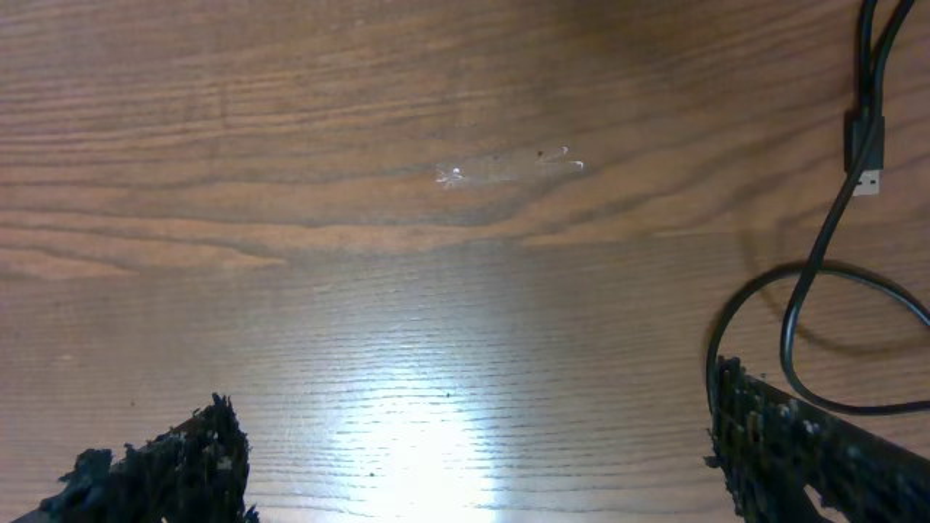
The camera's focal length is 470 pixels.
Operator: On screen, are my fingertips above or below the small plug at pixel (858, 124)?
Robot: Below.
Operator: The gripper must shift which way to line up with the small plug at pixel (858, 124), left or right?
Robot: Right.
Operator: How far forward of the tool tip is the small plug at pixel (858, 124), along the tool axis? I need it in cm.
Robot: About 18.3 centimeters.
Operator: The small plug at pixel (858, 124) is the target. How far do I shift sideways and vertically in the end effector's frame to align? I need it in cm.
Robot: 20.8 centimeters to the right / 3.4 centimeters up.
